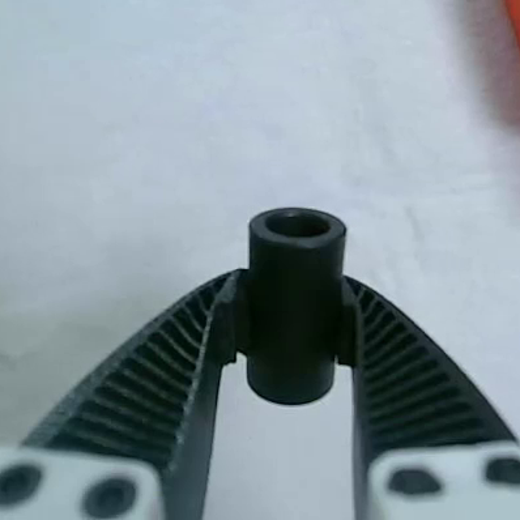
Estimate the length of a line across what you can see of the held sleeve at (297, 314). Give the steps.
Physical span: about 4.5 cm
Edge pixels: (297, 208), (297, 404)
Apparent span = 404 - 208 = 196 px
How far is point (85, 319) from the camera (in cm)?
20.6
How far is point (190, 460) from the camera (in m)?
0.09
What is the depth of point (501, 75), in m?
0.24
